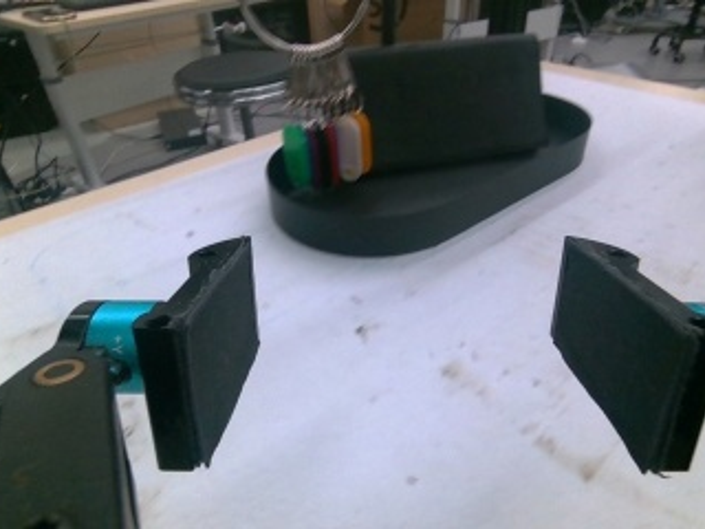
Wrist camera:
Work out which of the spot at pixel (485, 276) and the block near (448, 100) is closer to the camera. The closer one is the spot at pixel (485, 276).
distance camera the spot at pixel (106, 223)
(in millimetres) 357 mm or so.
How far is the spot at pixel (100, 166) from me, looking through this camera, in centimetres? The spot at pixel (100, 166) sits about 196.6 cm away.
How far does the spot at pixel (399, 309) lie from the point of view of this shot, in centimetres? It's about 26.3 cm away.
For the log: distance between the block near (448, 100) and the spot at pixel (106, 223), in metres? Around 0.280 m, point to point.
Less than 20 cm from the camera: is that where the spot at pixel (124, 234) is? No
